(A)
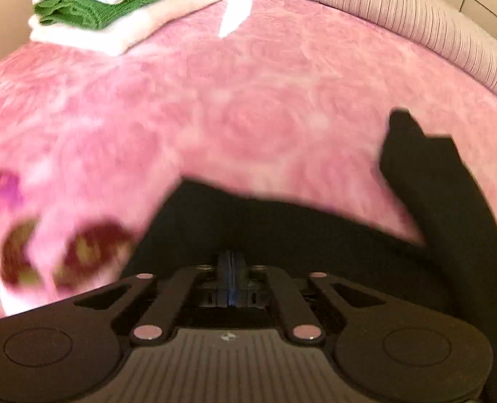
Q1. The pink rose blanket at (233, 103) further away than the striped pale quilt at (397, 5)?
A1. no

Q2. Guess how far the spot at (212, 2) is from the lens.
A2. 38.9 centimetres

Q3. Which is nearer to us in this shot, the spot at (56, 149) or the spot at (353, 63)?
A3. the spot at (56, 149)

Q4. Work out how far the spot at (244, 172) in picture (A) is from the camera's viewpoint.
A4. 20.8 centimetres

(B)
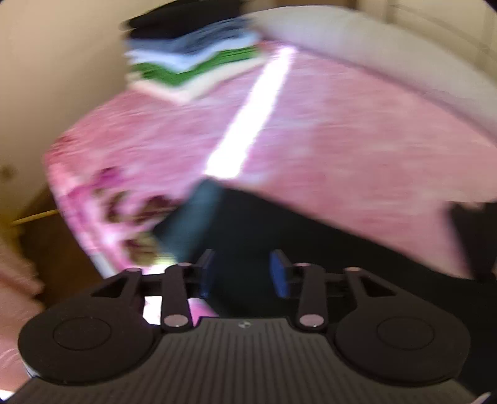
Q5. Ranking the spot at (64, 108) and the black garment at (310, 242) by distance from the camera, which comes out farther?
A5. the spot at (64, 108)

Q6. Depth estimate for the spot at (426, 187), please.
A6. 28.8 centimetres

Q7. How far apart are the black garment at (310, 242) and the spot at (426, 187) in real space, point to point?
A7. 23.3 centimetres

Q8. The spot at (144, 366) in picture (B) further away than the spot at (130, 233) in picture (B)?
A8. no

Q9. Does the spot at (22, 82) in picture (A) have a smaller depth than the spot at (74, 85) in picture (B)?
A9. yes

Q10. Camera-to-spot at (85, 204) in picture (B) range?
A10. 30.1 centimetres

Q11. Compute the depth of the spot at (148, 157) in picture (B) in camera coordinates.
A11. 33.8 centimetres

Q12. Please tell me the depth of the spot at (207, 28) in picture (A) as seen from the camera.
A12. 33.0 centimetres

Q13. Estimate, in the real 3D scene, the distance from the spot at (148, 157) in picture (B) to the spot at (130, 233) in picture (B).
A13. 12.6 centimetres

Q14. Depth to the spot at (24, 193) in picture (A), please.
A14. 17.0 centimetres

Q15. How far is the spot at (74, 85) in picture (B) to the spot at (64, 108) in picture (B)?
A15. 15.3 centimetres

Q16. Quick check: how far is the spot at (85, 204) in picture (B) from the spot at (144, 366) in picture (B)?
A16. 34.7 centimetres

